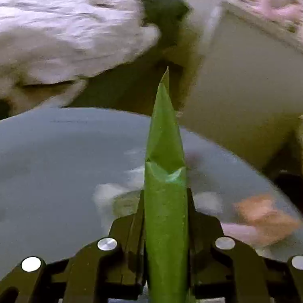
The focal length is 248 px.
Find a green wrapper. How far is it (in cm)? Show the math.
Position in the image: (165, 190)
Opposite edges: (144, 232), (189, 230)
Apparent size = sqrt((189 - 144)^2 + (232 - 230)^2) = 45 px
Real size: about 1.5 cm
Distance = focal length * real size / apparent size = 248 * 1.5 / 45 = 8.3 cm
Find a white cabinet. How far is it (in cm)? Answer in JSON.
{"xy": [260, 85], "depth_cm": 69.9}
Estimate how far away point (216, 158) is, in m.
0.38
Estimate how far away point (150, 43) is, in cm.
115.9
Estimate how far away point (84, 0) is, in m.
1.23
